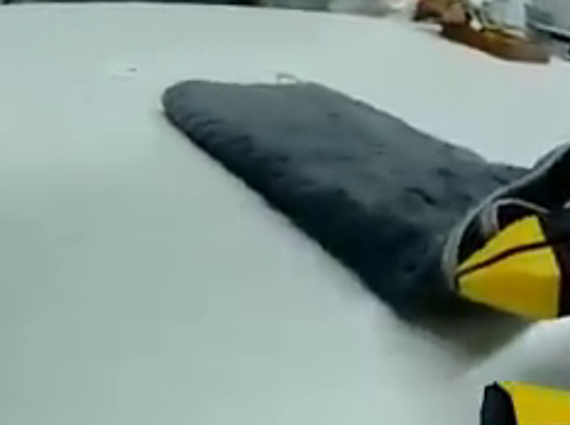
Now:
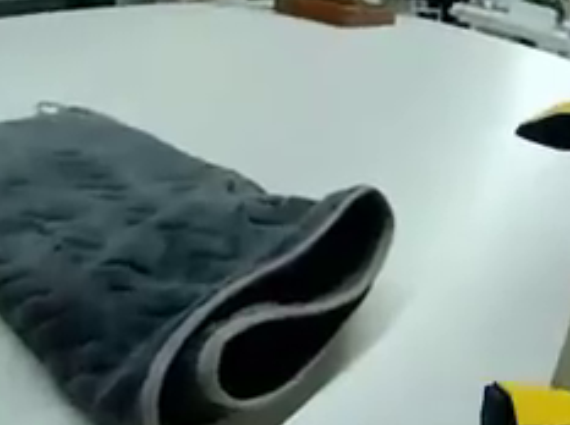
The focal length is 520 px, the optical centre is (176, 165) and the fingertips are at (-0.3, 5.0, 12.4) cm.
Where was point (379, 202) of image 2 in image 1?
out of view
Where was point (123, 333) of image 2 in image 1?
[427, 240]
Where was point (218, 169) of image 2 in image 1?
[456, 145]
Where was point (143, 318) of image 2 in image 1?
[444, 232]
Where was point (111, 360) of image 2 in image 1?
[424, 260]
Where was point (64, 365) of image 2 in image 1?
[379, 264]
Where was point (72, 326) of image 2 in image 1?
[388, 233]
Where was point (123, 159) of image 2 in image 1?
[379, 125]
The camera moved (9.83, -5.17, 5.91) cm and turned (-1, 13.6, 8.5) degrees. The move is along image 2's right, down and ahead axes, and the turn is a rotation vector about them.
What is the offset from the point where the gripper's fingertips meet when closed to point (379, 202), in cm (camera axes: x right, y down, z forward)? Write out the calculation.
In image 1: out of view, so can't triangulate
Estimated depth: about 25.9 cm
Right of the camera: about 10.7 cm
Down from the camera: about 2.0 cm
Offset = (right, down, depth) - fingertips = (10.7, 2.0, 25.9) - (-0.3, 5.0, 12.4) = (11.0, -3.0, 13.5) cm
If I closed now, would that point be between the fingertips? no
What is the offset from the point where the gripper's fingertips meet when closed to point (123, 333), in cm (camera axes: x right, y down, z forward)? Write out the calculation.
In image 1: (427, 240)
Lens distortion: too large to triangulate
Estimated depth: about 21.0 cm
Right of the camera: about -2.2 cm
Down from the camera: about 7.1 cm
Offset = (right, down, depth) - fingertips = (-2.2, 7.1, 21.0) - (-0.3, 5.0, 12.4) = (-1.9, 2.1, 8.6) cm
If I closed now, would that point be between the fingertips? no
